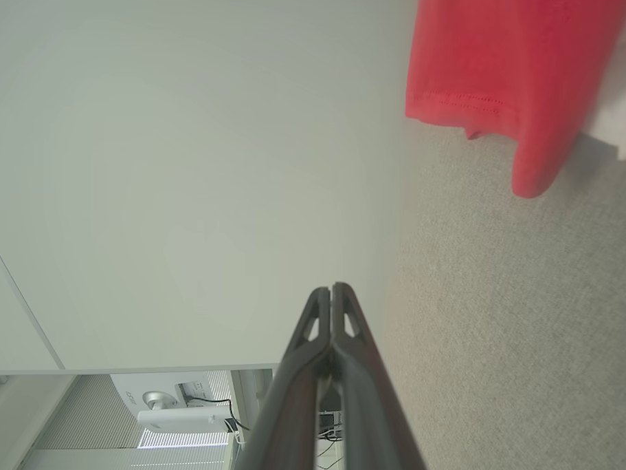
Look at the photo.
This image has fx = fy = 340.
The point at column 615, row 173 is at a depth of 13.4cm.
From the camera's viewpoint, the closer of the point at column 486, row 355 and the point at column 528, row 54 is the point at column 528, row 54.
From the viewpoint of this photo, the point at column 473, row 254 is 23.5cm away.
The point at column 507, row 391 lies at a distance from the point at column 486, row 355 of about 2.7cm.
